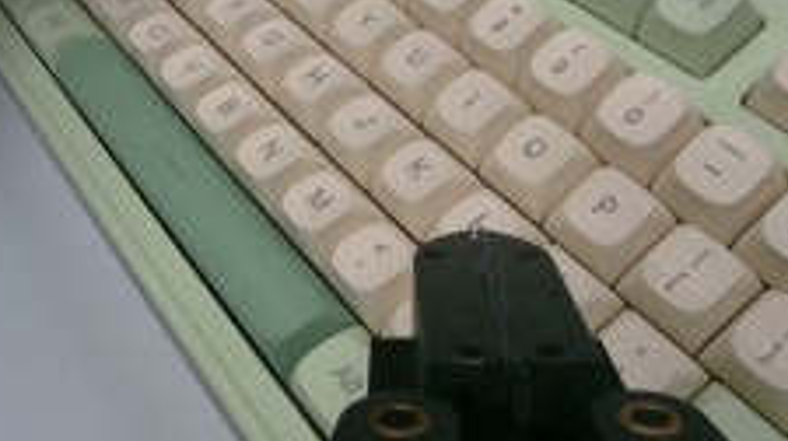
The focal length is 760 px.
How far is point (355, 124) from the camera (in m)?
0.163
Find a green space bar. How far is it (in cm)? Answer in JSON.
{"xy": [281, 306], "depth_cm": 14.5}
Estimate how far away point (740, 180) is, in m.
0.132
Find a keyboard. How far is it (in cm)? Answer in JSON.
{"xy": [351, 50], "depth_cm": 17.7}
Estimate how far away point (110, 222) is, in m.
0.175
